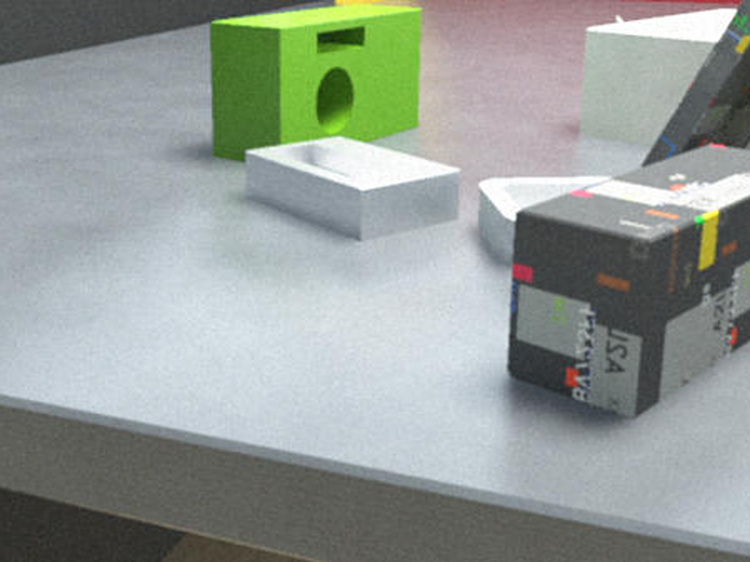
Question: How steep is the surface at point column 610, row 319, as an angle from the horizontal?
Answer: Approximately 90°.

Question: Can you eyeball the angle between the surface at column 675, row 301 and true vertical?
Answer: Approximately 0°.

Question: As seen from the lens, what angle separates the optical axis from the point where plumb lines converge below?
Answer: Approximately 70°.

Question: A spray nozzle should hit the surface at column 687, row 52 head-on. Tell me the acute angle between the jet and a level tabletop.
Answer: Approximately 0°.

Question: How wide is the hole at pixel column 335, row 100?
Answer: Approximately 4 cm.

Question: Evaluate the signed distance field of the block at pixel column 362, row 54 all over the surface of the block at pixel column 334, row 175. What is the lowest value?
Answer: Approximately 4 cm.

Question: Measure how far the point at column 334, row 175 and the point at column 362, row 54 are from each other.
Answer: Approximately 17 cm.

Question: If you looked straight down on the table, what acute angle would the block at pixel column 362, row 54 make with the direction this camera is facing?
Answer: Approximately 33°.

